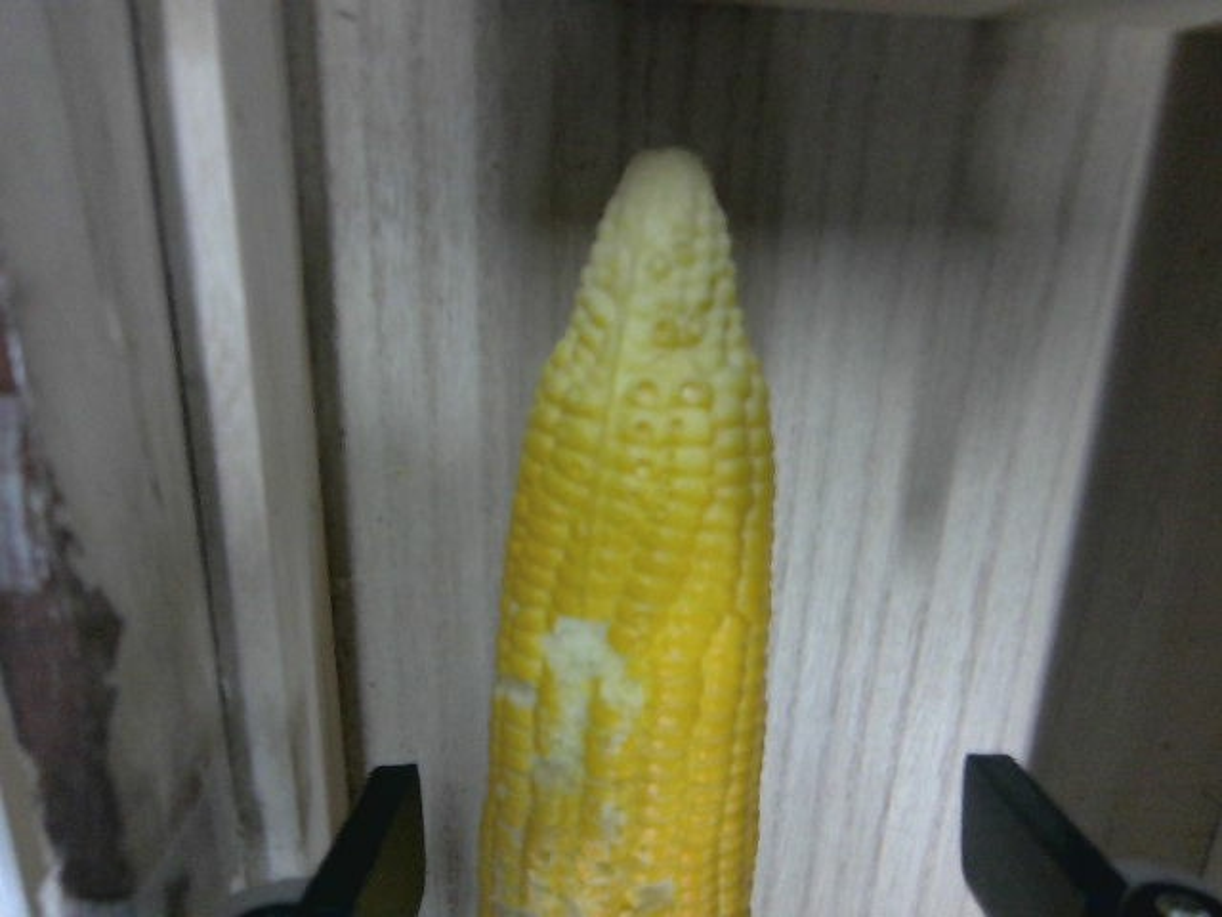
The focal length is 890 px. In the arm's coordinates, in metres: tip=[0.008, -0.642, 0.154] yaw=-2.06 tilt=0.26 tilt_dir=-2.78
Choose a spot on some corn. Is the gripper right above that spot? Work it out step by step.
Corn: pixel (631, 612)
Where the gripper would land: (651, 702)
Offset right in the picture ≈ -0.017 m
Offset up in the picture ≈ 0.053 m
Picture right, in the arm's axes = (cos(yaw), sin(yaw)) = (cos(-2.06), sin(-2.06)) = (-0.470, -0.883)
Picture up, in the arm's axes = (-sin(yaw), cos(yaw)) = (0.883, -0.470)
Move = offset right × picture right + offset up × picture up = -0.017 × (-0.470, -0.883) + 0.053 × (0.883, -0.470) = (0.055, -0.010) m
Goal = tip + move = (0.008, -0.642) + (0.055, -0.010) = (0.063, -0.652) m
Length of the move = √(0.055² + (-0.010)²) = 0.056 m
Lined up (within 0.02 m)? 0.056 ≥ 0.02, so no
